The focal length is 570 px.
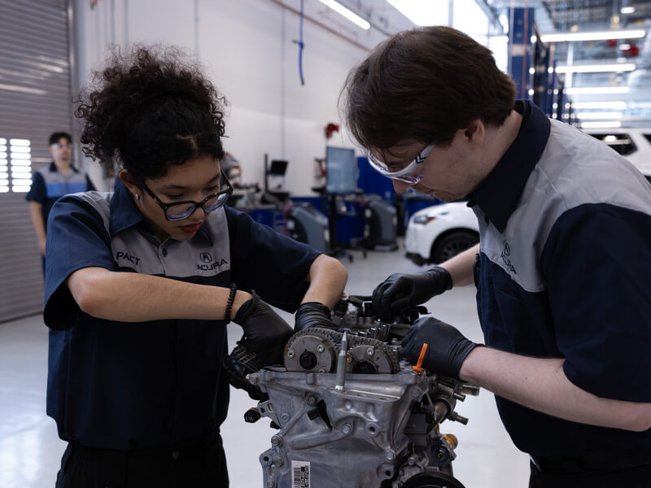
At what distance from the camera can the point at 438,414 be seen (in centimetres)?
124

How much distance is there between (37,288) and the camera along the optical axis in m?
5.57

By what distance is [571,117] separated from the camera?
19.0 m

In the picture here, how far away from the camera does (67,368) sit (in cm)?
123

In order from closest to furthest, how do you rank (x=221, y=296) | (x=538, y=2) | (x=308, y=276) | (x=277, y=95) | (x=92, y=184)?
(x=221, y=296), (x=308, y=276), (x=92, y=184), (x=277, y=95), (x=538, y=2)

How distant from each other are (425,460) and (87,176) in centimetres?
447

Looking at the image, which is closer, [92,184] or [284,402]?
[284,402]

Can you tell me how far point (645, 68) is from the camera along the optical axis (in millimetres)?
17859

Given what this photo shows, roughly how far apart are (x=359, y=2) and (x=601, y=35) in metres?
4.33

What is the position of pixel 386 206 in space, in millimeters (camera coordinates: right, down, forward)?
(1126, -693, 10445)

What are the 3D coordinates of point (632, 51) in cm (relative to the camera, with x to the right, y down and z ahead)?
(809, -507, 1501)

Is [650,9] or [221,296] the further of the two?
[650,9]

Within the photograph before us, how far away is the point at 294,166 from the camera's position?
33.1ft

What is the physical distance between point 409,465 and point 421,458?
0.07m

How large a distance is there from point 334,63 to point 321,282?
1051cm

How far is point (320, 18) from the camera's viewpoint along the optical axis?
1050 cm

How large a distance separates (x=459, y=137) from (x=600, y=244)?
1.03ft

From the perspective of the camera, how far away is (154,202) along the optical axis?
1.30 meters

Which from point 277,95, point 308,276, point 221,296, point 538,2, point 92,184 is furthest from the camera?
point 538,2

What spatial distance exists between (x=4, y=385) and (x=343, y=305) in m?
3.08

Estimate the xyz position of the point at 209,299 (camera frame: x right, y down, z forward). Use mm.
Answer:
(-240, 115, 1179)

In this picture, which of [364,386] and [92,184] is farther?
[92,184]

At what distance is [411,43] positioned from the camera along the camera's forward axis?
1.01 m
